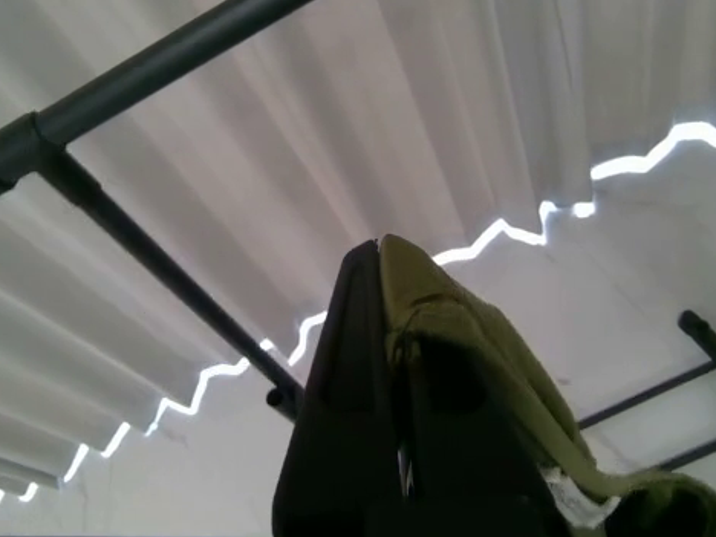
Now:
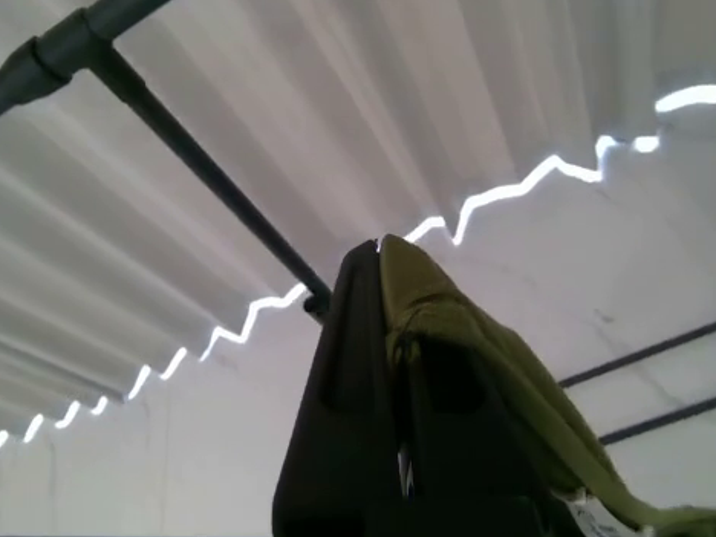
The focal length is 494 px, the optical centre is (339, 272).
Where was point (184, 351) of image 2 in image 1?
[127, 425]
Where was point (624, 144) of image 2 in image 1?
[565, 210]
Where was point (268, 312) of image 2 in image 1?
[220, 381]
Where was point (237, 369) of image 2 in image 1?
[186, 442]
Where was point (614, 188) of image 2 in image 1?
[558, 252]
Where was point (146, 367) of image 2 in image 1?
[83, 446]
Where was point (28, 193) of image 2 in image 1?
out of view
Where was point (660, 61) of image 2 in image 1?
[592, 135]
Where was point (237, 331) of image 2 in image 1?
[187, 402]
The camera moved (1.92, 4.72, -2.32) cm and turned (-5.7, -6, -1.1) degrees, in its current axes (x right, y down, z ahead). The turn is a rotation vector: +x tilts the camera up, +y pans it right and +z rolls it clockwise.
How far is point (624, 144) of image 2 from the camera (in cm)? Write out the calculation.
Match in image 1: (565, 210)
Lens distortion: small
Corrected for the turn = (565, 210) rotated by (5.7, 6, 1.1) degrees = (638, 159)
Disparity in y = 159 - 144 = 15 px
Pixels from centre = 159 - 272 = -113 px
Depth = (focal length · move down - pixels from centre · move ahead) / disparity = (494 · 4.72 - (-113) · (-2.32)) / 15 = (2331.68 - 262.16) / 15 = 2069.52 / 15 = 138.0 cm
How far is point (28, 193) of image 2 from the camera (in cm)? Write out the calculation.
Match in image 1: out of view, so can't triangulate
Depth ≈ 119.5 cm
